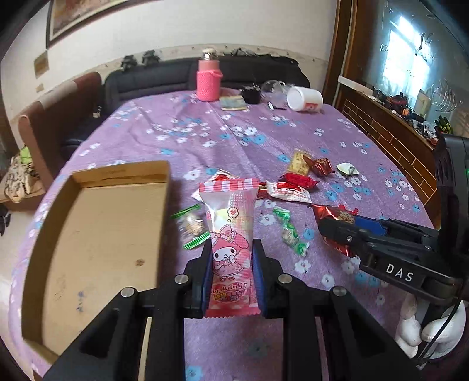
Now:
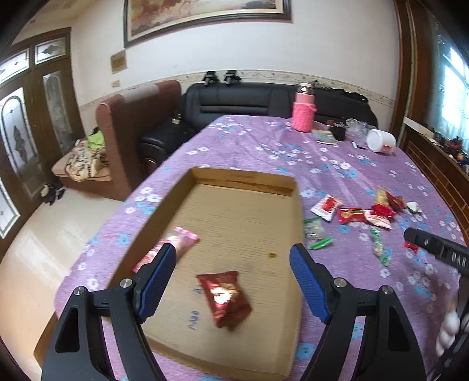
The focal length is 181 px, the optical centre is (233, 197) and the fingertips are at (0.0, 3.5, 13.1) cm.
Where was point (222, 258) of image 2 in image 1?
[94, 274]
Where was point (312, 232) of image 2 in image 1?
[184, 227]
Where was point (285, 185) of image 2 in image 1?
[156, 171]
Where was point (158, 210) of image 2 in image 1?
[43, 229]
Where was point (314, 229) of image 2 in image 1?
[187, 222]
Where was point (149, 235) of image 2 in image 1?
[40, 257]
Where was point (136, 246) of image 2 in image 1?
[32, 271]
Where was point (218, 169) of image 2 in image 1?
[93, 169]
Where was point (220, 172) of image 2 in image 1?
[94, 172]
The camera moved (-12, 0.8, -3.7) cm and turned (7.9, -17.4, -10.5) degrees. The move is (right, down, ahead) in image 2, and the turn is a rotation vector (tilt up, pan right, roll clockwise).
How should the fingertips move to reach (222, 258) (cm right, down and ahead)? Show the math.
Same point in image 1: (94, 274)
Lens distortion: too large to triangulate
Depth ≈ 23.0 cm
Right of the camera ≈ -1.4 cm
Down from the camera ≈ 8.2 cm
From the fingertips = (right, down, depth) - fingertips = (-1.4, 8.2, 23.0) - (0.0, 3.5, 13.1) = (-1.4, 4.7, 9.9) cm
If I closed now, would that point be between the fingertips? no
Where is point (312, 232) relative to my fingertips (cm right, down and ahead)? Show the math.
Same point in image 1: (184, 227)
Lens distortion: too large to triangulate
Depth ≈ 24.9 cm
Right of the camera ≈ 11.9 cm
Down from the camera ≈ 5.3 cm
From the fingertips = (right, down, depth) - fingertips = (11.9, 5.3, 24.9) - (0.0, 3.5, 13.1) = (11.9, 1.8, 11.8) cm
If I closed now, would that point be between the fingertips? no
